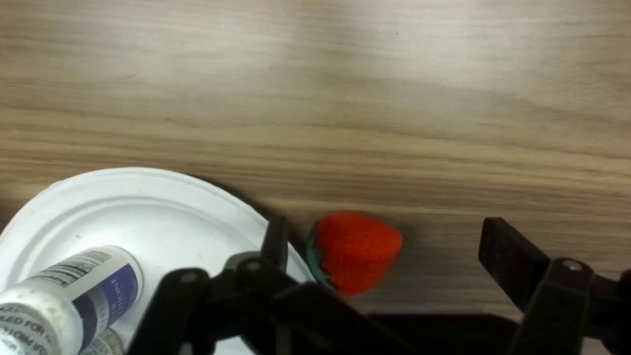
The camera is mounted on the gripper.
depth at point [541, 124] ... 7.9 in
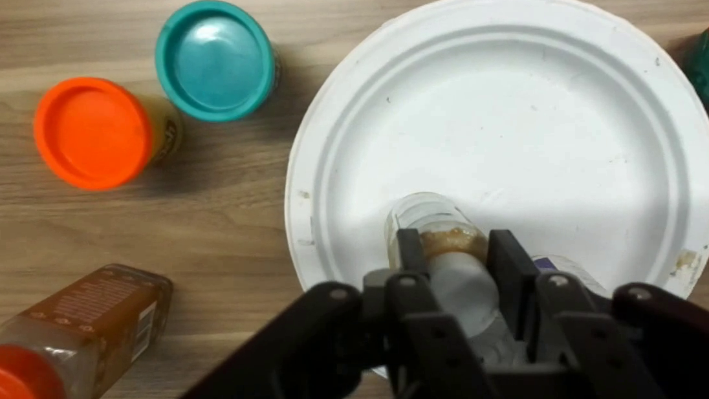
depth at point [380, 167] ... 10.2 in
